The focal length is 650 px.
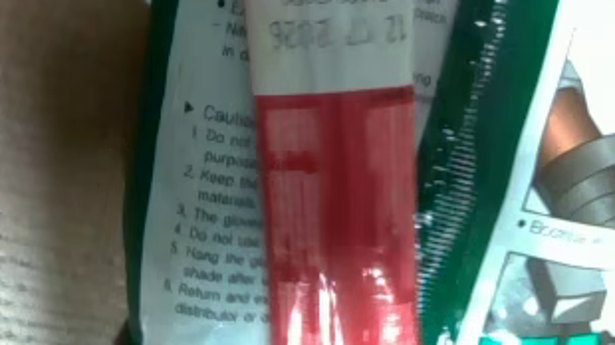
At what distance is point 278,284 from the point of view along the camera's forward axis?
11.5 centimetres

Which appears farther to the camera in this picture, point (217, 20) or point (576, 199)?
point (576, 199)

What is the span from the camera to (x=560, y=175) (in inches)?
4.99

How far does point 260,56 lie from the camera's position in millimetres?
105

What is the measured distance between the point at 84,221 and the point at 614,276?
114 millimetres

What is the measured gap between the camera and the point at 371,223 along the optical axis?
0.112m

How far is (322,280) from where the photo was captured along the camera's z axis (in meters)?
0.114

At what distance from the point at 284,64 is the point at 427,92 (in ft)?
0.092

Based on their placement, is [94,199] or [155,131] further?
[94,199]

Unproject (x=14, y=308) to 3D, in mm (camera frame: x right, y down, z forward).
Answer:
(-60, 28, 138)

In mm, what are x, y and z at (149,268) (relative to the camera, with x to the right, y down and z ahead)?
(-28, 17, 117)

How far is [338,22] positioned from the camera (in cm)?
10.6

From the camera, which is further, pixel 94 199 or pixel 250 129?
pixel 94 199

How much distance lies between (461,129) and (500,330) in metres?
0.044

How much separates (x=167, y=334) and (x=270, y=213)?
3.0 cm

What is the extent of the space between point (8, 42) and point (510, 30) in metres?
0.098

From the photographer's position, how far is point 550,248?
13.0cm

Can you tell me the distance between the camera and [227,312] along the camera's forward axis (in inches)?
4.64

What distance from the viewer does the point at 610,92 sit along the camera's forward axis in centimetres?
12.6

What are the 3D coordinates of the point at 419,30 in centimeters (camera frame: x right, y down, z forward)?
(2.0, -2.5, 11.4)

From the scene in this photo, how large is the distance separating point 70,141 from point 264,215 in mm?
50
